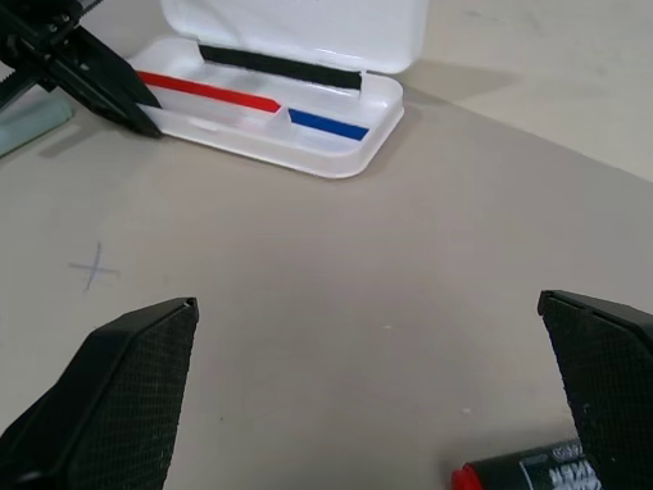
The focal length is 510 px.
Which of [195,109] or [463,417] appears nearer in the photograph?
[463,417]

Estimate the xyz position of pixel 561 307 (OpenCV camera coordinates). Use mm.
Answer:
(44, 12, 93)

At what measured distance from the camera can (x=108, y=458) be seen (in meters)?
0.062

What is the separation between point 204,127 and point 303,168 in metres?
0.067

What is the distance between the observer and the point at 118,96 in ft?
1.031

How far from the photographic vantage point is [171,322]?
0.291 ft

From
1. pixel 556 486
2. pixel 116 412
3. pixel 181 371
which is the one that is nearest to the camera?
pixel 116 412

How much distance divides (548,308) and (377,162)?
215 millimetres

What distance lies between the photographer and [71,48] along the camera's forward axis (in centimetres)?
31.0

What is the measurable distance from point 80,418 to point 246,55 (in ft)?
1.116

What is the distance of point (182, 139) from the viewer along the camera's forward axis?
0.333 meters

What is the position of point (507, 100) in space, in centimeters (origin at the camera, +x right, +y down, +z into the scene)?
(12.5, -9.9, 35.0)

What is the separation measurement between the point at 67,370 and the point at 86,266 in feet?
0.696

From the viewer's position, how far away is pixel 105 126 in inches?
13.87

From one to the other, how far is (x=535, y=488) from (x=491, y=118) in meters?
0.243

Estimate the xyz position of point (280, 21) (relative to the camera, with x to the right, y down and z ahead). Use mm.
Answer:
(-31, -148, 340)

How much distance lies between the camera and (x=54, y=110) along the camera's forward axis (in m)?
0.347

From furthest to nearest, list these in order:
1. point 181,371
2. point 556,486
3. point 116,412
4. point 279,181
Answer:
point 279,181, point 556,486, point 181,371, point 116,412

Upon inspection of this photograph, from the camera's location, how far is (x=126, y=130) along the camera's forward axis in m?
0.348

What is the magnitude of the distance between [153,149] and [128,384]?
0.932 feet

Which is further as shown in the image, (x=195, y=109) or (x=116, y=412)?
(x=195, y=109)

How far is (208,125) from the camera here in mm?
309

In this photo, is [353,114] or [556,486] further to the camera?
[353,114]
